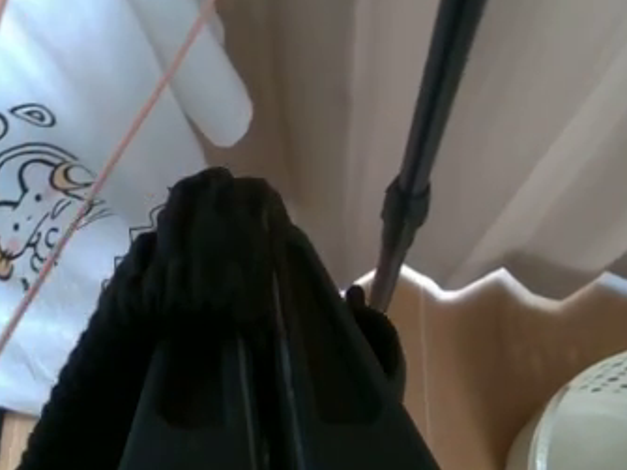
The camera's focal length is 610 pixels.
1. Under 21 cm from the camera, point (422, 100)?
no
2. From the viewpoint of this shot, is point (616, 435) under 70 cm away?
no
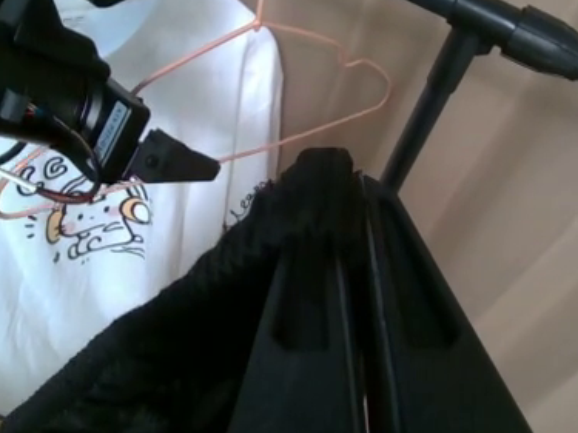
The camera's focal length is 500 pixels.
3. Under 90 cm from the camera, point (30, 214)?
yes
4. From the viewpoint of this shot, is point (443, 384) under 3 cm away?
no
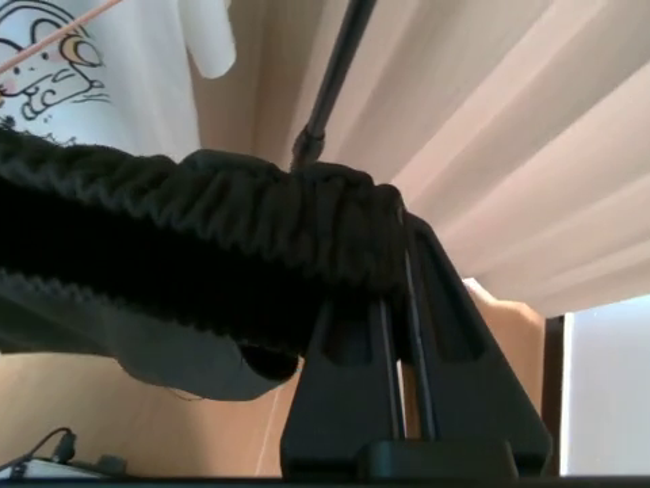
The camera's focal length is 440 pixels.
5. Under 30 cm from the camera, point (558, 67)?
no
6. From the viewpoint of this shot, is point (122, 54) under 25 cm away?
no
